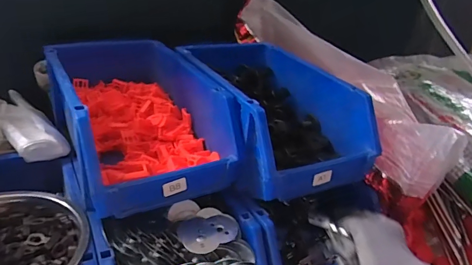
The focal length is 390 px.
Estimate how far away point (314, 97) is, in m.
0.59
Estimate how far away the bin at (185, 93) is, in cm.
59.2
